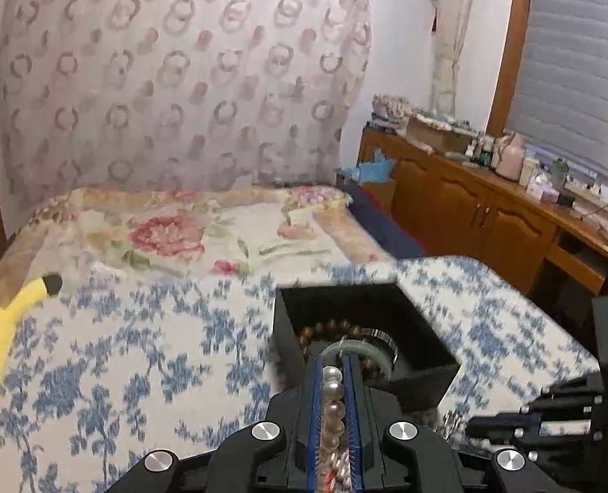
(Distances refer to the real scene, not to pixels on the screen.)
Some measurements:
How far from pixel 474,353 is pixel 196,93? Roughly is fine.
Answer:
I'd say 2.0 m.
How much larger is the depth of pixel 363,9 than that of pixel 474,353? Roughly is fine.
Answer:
Around 1.5 m deeper.
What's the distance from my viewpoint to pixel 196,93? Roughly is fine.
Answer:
Estimated at 1.8 m.
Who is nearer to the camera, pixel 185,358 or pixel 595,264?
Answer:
Looks like pixel 185,358.
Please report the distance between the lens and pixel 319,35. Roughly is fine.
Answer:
1.9 m or so.
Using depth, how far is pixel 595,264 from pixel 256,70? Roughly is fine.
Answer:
approx 2.0 m
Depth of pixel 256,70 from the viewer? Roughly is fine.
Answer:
1.9 m from the camera.
